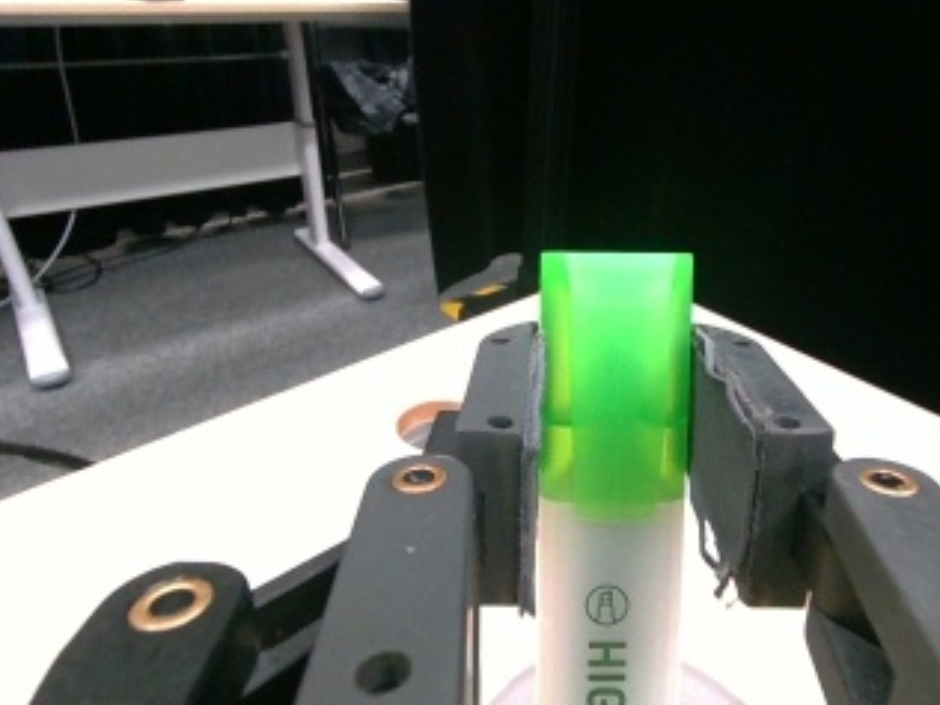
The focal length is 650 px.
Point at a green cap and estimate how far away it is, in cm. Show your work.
Position in the image: (614, 295)
Endpoints: (617, 254), (617, 519)
Apparent span = 519 - 254 = 265 px
Real span: about 4.0 cm
Depth = focal length * real span / apparent span = 650 * 4.0 / 265 = 9.8 cm
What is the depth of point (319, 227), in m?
1.83
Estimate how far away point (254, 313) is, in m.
1.62
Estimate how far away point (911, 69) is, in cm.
76.5
